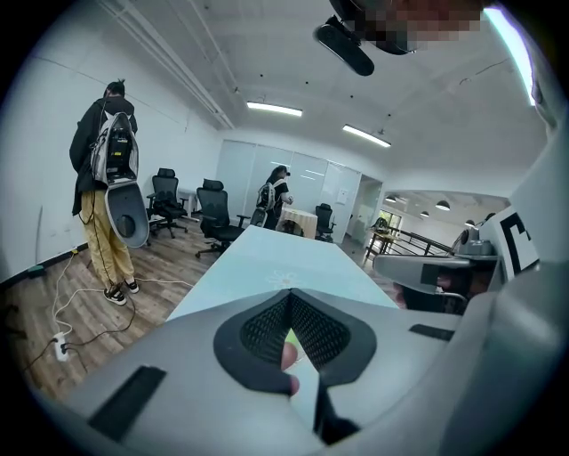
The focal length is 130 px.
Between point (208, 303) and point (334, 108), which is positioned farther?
point (334, 108)

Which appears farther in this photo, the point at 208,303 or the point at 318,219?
the point at 318,219

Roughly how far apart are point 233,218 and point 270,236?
10.068 feet

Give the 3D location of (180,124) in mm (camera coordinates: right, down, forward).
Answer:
(-2003, -1956, 1799)

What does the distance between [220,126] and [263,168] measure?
5.807 feet

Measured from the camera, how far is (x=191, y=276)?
4.184 ft

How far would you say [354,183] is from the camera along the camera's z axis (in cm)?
360.6

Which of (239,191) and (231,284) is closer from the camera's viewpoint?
(231,284)

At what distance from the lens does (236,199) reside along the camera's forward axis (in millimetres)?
3578

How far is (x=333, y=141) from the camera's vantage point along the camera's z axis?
330.1 centimetres

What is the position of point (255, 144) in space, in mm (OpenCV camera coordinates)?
(-813, -2219, 3279)

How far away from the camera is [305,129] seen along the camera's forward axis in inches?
126.51

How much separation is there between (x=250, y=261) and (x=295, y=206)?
3226mm

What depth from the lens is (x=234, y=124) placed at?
310.4 cm

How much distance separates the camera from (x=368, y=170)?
350.5 centimetres

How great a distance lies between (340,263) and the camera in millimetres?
785

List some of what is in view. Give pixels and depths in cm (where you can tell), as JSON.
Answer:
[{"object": "backpack", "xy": [107, 178]}, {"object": "table", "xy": [276, 258], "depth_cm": 67.3}]

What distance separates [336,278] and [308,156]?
11.691 ft
